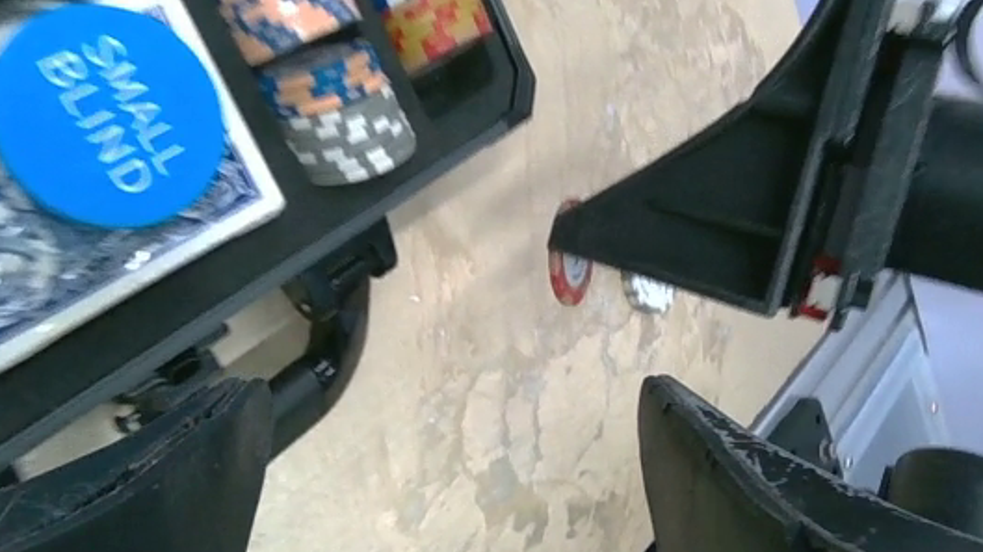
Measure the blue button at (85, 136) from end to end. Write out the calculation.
Real span ≈ 4.9 cm
Edges: (30, 192), (181, 41)
Span in pixels = sqrt((181 - 30)^2 + (192 - 41)^2) = 214 px
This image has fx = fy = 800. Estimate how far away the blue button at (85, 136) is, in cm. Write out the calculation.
Depth = focal length * real span / span in pixels = 800 * 4.9 / 214 = 18.3 cm
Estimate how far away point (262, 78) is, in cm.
22.3
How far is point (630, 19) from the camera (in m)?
0.434
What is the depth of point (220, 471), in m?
0.119
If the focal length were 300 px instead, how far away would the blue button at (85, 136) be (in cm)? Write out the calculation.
Depth = focal length * real span / span in pixels = 300 * 4.9 / 214 = 6.9 cm
